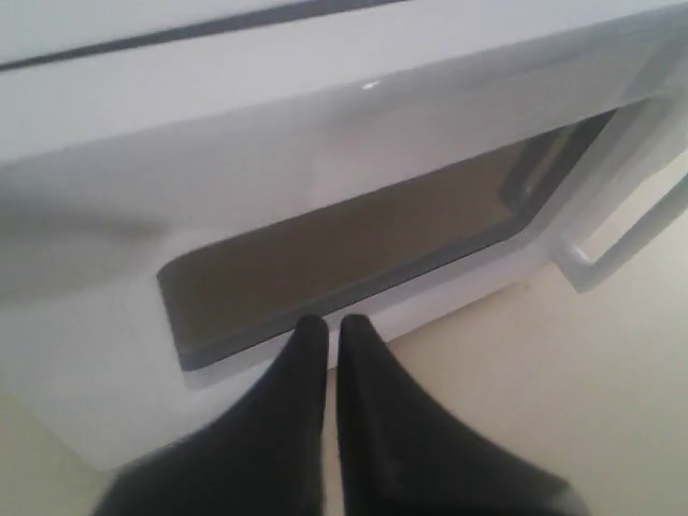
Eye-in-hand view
[request] The microwave seen at <252, 167> within 0.1 m of the fingers' ends? Answer yes or no.
[reply] yes
[request] How far is the handle seen at <584, 273> from where the picture was taken? I need it in m. Leave out the unit.
[reply] 0.352
[request] left shift needed to align gripper with the handle seen at <584, 273>? Answer yes or no.
[reply] no
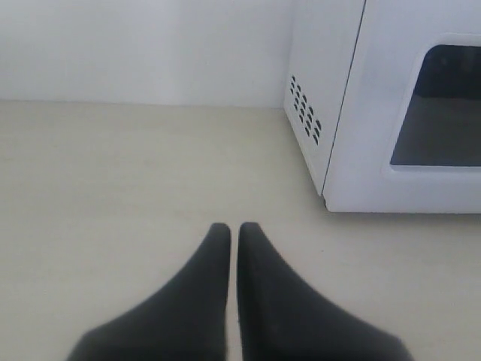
[request] The microwave seen at <383, 95> within 0.58 m of the fingers' ends? Answer yes or no.
[reply] yes
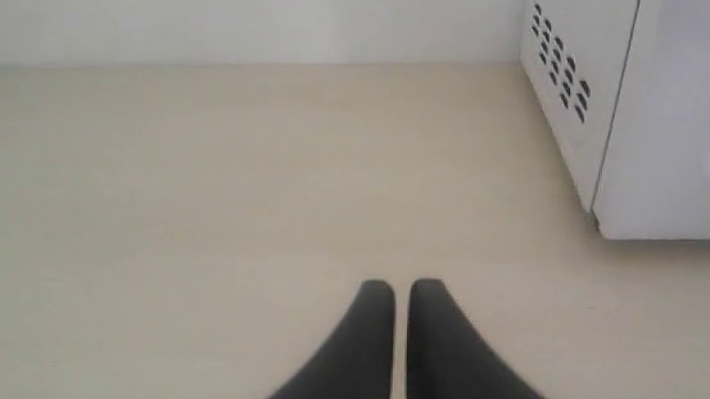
[request] The microwave seen at <672, 41> within 0.5 m of the fingers' ends? Answer yes or no.
[reply] yes
